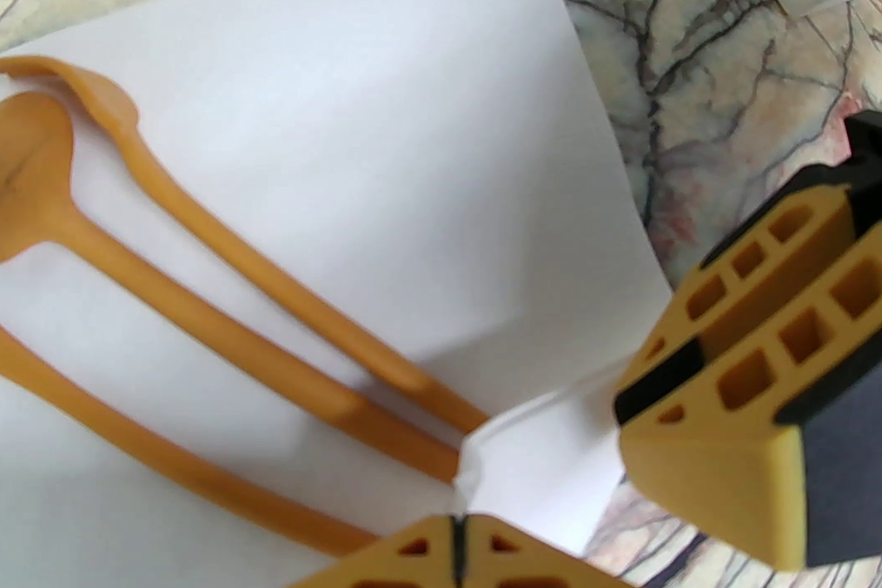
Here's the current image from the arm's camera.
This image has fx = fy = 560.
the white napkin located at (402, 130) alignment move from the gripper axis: 5 millimetres to the left, 52 millimetres up
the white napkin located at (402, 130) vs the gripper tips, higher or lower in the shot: higher
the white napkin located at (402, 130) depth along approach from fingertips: 68 millimetres
